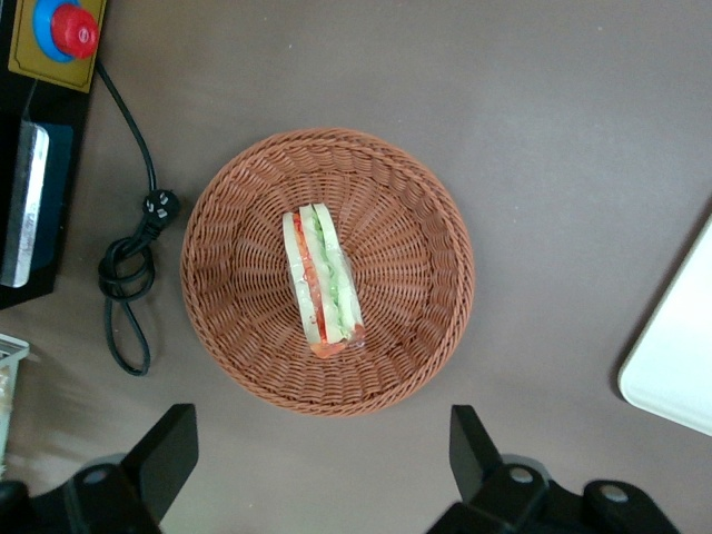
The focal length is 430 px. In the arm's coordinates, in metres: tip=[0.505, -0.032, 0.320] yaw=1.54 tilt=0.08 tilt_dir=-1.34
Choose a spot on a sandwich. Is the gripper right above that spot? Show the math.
Sandwich: pixel (322, 280)
Spot straight below the gripper: (367, 269)
Error right in the image: about -0.037 m
Error up in the image: about 0.003 m
Image right, in the arm's axes = (cos(yaw), sin(yaw)) = (cos(1.54), sin(1.54)) = (0.031, 1.000)
Image up, in the arm's axes = (-sin(yaw), cos(yaw)) = (-1.000, 0.031)
Move = error right * image right + error up * image up = -0.037 * (0.031, 1.000) + 0.003 * (-1.000, 0.031) = (-0.004, -0.037) m
Goal = tip + move = (0.505, -0.032) + (-0.004, -0.037) = (0.501, -0.069) m
Length of the move = sqrt((-0.004)^2 + (-0.037)^2) = 0.037 m
Lined up (within 0.02 m)? 0.037 >= 0.02, so no
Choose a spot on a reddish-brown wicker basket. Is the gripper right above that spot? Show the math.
Reddish-brown wicker basket: pixel (240, 211)
Spot straight below the gripper: (367, 269)
Error right in the image: about -0.134 m
Error up in the image: about 0.062 m
Image right, in the arm's axes = (cos(yaw), sin(yaw)) = (cos(1.54), sin(1.54)) = (0.031, 1.000)
Image up, in the arm's axes = (-sin(yaw), cos(yaw)) = (-1.000, 0.031)
Move = error right * image right + error up * image up = -0.134 * (0.031, 1.000) + 0.062 * (-1.000, 0.031) = (-0.066, -0.132) m
Goal = tip + move = (0.505, -0.032) + (-0.066, -0.132) = (0.439, -0.164) m
Length of the move = sqrt((-0.066)^2 + (-0.132)^2) = 0.148 m
Lined up (within 0.02 m)? 0.148 >= 0.02, so no
